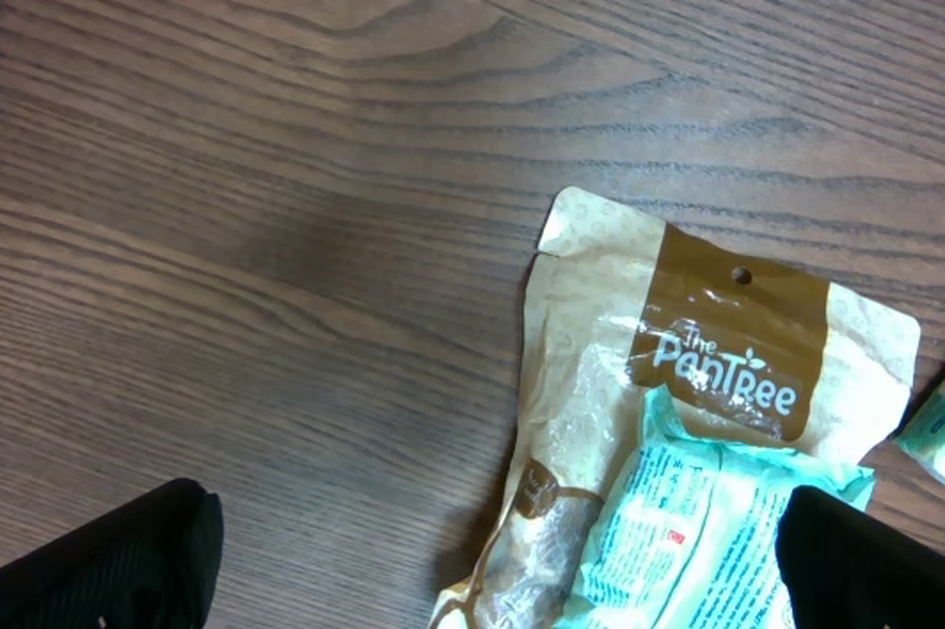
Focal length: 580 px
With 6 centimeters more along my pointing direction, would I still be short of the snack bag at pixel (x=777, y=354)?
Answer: yes
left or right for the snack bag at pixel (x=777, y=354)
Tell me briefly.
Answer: Right, that's it.
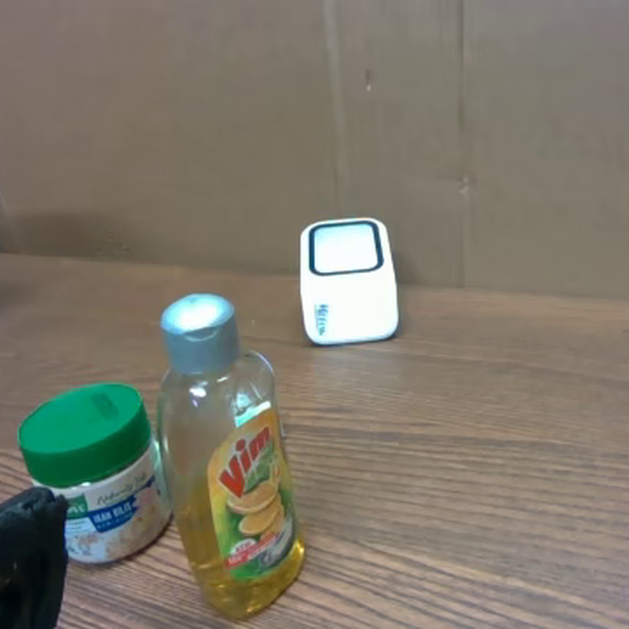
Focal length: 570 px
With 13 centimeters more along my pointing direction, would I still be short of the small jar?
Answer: yes
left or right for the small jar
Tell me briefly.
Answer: Left, that's it.
